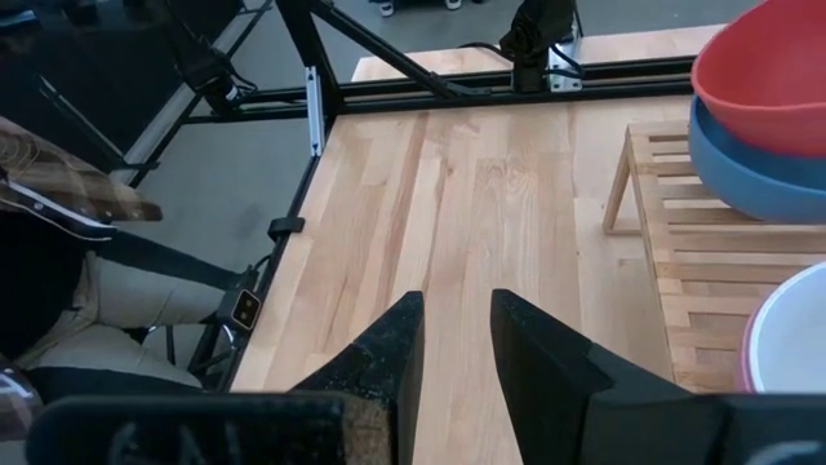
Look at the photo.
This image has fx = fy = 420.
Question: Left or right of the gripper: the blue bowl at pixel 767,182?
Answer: right

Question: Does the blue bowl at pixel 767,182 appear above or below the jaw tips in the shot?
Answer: above

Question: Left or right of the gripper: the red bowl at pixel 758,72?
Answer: right

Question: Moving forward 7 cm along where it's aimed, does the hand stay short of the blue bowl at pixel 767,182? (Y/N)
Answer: Y

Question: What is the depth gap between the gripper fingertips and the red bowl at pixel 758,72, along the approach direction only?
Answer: 0.24 m

